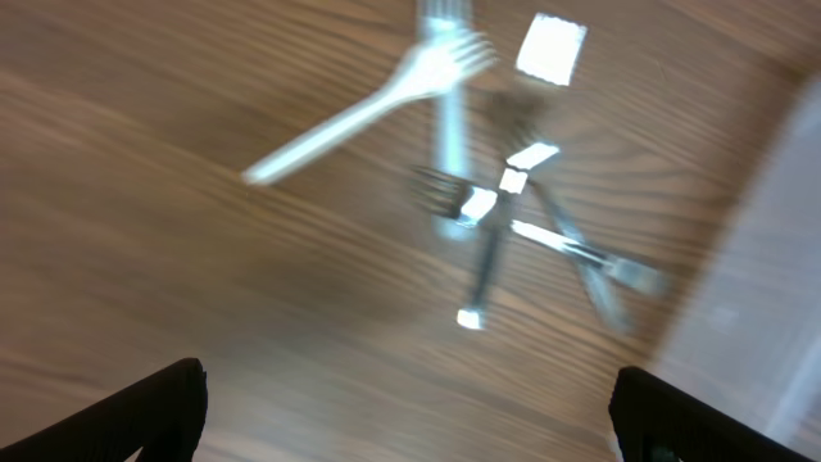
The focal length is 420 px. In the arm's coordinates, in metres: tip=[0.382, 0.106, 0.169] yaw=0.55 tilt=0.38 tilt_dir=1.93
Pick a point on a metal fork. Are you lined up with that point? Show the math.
Metal fork: pixel (452, 159)
Spot straight below the gripper: (390, 262)
Gap right in the image ≈ 0.039 m
Gap up in the image ≈ 0.066 m
Image right, in the arm's axes = (cos(yaw), sin(yaw)) = (cos(0.55), sin(0.55)) = (0.853, 0.523)
Image up, in the arm's axes = (-sin(yaw), cos(yaw)) = (-0.523, 0.853)
Move = gap right × image right + gap up × image up = 0.039 × (0.853, 0.523) + 0.066 × (-0.523, 0.853) = (-0.001, 0.077) m
Target = tip + move = (0.382, 0.106) + (-0.001, 0.077) = (0.381, 0.183) m
Distance to move = √((-0.001)² + 0.077²) = 0.077 m
Lined up (within 0.02 m)? 0.077 ≥ 0.02, so no
